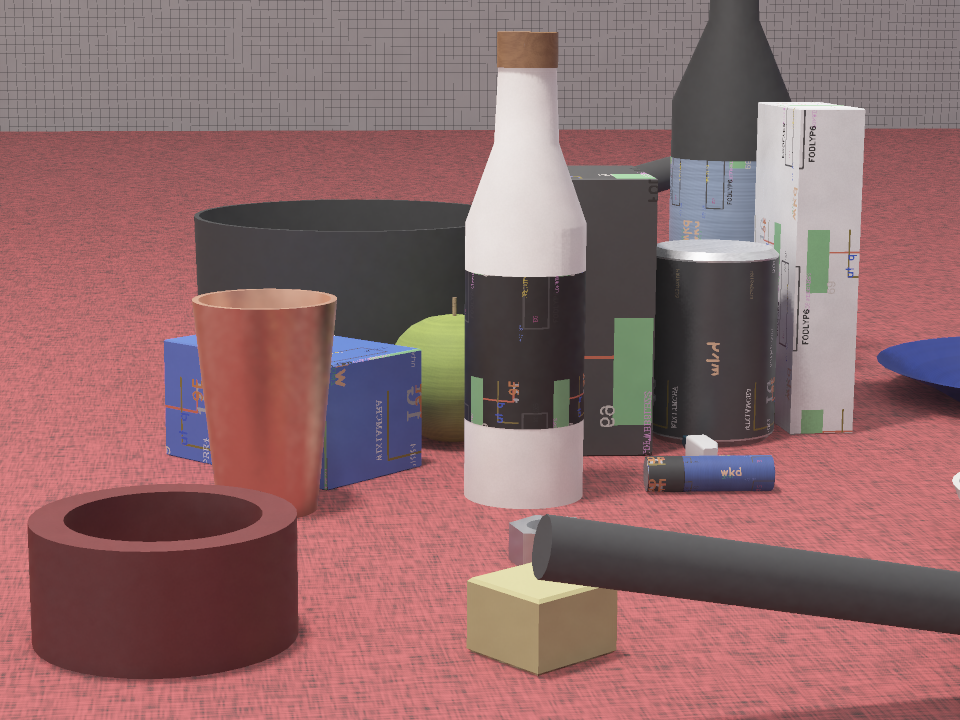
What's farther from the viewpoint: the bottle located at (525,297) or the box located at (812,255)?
The box.
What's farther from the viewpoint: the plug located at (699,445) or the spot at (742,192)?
The spot at (742,192).
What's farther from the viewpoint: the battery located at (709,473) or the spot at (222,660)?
The battery located at (709,473).
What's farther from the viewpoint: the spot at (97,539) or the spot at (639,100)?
The spot at (639,100).
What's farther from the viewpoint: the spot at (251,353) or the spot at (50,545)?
The spot at (251,353).
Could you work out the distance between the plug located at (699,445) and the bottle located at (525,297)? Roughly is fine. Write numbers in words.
Sixteen centimetres.
